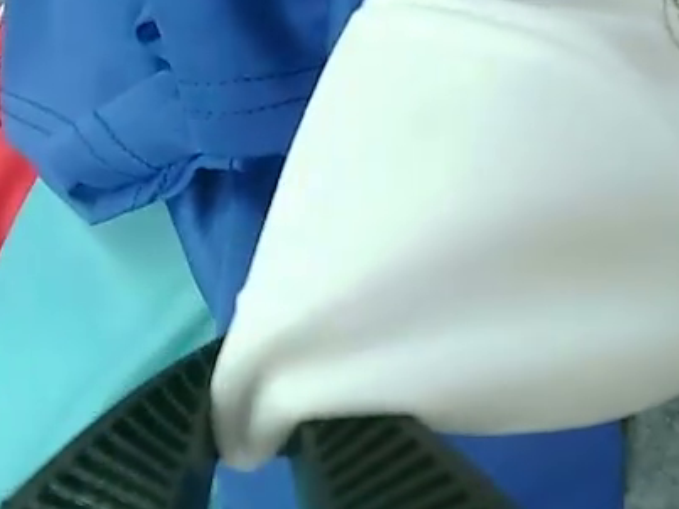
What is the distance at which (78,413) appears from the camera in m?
0.215

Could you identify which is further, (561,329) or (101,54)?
(101,54)

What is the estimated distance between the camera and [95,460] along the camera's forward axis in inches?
3.83

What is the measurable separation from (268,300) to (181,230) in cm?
9.2

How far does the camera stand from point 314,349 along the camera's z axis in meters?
0.110

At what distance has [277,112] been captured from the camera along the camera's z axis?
0.157 meters

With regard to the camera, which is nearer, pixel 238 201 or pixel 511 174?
pixel 511 174

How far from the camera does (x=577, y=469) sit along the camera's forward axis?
0.730 ft

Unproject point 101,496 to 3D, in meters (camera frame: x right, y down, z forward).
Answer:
(-0.029, 0.029, 0.092)

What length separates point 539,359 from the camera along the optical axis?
0.118 meters

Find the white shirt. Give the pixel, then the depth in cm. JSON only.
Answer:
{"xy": [524, 206], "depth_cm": 11.6}

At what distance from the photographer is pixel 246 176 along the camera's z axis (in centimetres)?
18.5

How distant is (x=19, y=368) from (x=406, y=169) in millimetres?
174

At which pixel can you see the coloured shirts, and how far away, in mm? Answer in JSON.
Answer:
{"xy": [189, 21], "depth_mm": 148}

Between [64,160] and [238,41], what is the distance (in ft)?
0.229

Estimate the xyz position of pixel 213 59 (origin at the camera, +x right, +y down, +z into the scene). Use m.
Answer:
(-0.025, -0.039, 0.151)

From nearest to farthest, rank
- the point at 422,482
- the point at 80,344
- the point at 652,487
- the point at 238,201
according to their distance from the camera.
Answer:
the point at 422,482 < the point at 238,201 < the point at 80,344 < the point at 652,487

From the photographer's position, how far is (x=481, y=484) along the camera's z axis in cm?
9.5

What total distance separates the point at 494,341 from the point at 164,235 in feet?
0.401
